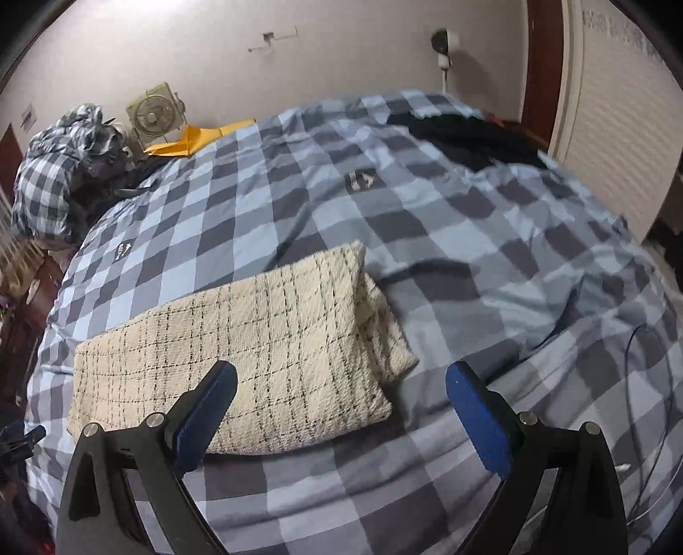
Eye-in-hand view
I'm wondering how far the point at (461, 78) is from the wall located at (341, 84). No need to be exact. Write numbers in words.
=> ninety-five centimetres
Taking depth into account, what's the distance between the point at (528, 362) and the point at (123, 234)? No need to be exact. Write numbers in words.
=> ninety centimetres
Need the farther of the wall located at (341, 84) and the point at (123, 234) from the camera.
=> the wall located at (341, 84)
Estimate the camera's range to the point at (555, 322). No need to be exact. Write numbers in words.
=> twenty-three centimetres
